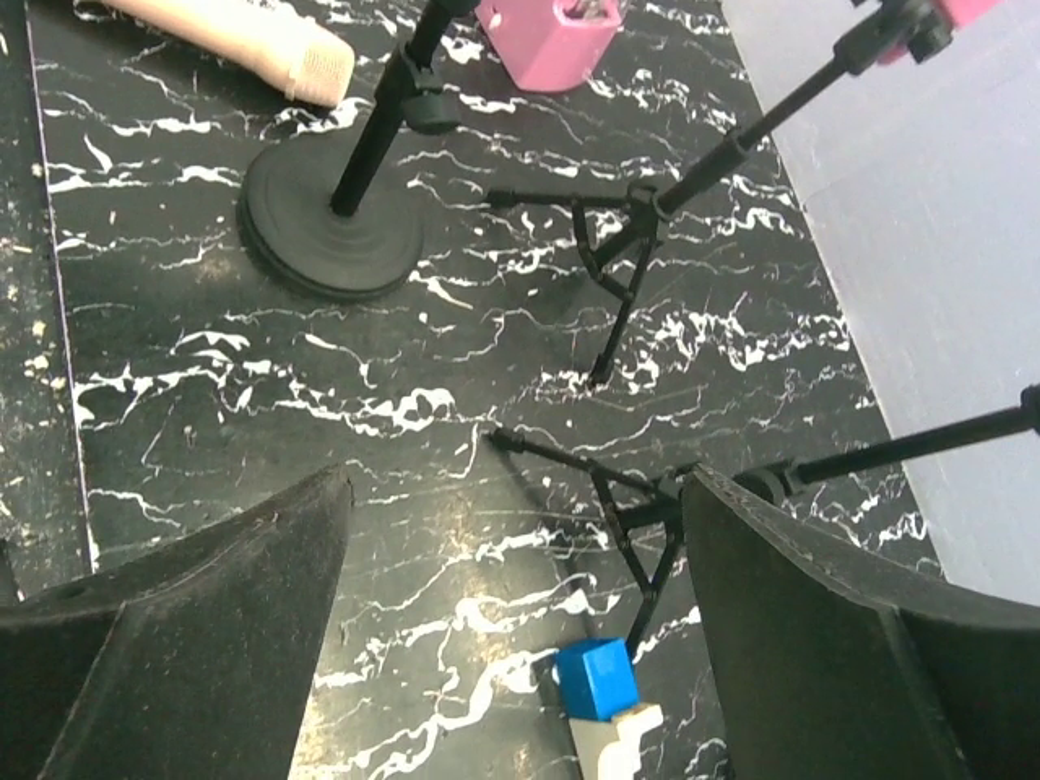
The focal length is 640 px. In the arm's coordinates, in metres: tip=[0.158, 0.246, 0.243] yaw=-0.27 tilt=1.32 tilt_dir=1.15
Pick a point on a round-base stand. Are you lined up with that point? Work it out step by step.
Round-base stand: pixel (348, 259)
Spot straight below the gripper: (297, 588)
Gap right in the image: about 0.002 m
Gap up in the image: about 0.201 m
Image right, in the arm's axes = (cos(yaw), sin(yaw)) = (cos(-0.27), sin(-0.27)) = (0.964, -0.267)
Image up, in the arm's axes = (-sin(yaw), cos(yaw)) = (0.267, 0.964)
Move = gap right * image right + gap up * image up = 0.002 * (0.964, -0.267) + 0.201 * (0.267, 0.964) = (0.056, 0.193) m
Goal = tip + move = (0.158, 0.246) + (0.056, 0.193) = (0.214, 0.439) m
Length of the move = sqrt(0.056^2 + 0.193^2) = 0.201 m
Lined up (within 0.02 m)? 0.201 >= 0.02, so no
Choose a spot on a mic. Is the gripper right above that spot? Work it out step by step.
Mic: pixel (280, 44)
Spot straight below the gripper: (297, 588)
Gap right in the image: about -0.066 m
Gap up in the image: about 0.312 m
Image right, in the arm's axes = (cos(yaw), sin(yaw)) = (cos(-0.27), sin(-0.27)) = (0.964, -0.267)
Image up, in the arm's axes = (-sin(yaw), cos(yaw)) = (0.267, 0.964)
Move = gap right * image right + gap up * image up = -0.066 * (0.964, -0.267) + 0.312 * (0.267, 0.964) = (0.020, 0.318) m
Goal = tip + move = (0.158, 0.246) + (0.020, 0.318) = (0.178, 0.564) m
Length of the move = sqrt(0.020^2 + 0.318^2) = 0.319 m
Lined up (within 0.02 m)? 0.319 >= 0.02, so no
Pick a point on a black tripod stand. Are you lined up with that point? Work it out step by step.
Black tripod stand: pixel (782, 480)
Spot straight below the gripper: (297, 588)
Gap right in the image: about 0.187 m
Gap up in the image: about 0.045 m
Image right, in the arm's axes = (cos(yaw), sin(yaw)) = (cos(-0.27), sin(-0.27)) = (0.964, -0.267)
Image up, in the arm's axes = (-sin(yaw), cos(yaw)) = (0.267, 0.964)
Move = gap right * image right + gap up * image up = 0.187 * (0.964, -0.267) + 0.045 * (0.267, 0.964) = (0.192, -0.007) m
Goal = tip + move = (0.158, 0.246) + (0.192, -0.007) = (0.350, 0.239) m
Length of the move = sqrt(0.192^2 + (-0.007)^2) = 0.192 m
Lined up (within 0.02 m)? 0.192 >= 0.02, so no
